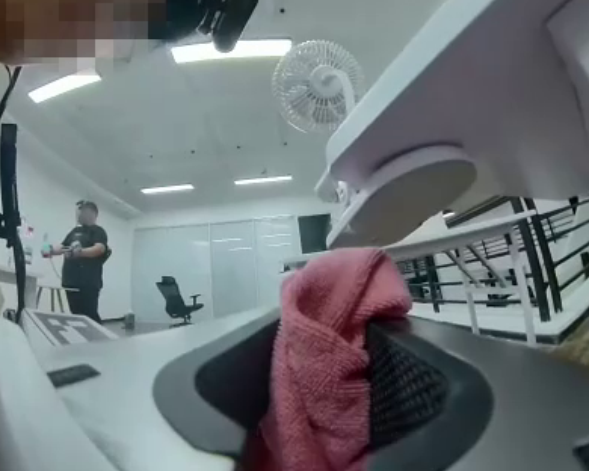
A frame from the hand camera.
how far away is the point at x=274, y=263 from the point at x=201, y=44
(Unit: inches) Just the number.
176.6

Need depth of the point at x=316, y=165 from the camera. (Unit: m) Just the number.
5.357

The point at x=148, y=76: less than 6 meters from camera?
Yes

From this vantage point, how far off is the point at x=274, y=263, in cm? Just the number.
539.6

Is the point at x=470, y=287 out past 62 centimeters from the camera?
Yes

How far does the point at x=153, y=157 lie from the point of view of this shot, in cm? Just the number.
469.9

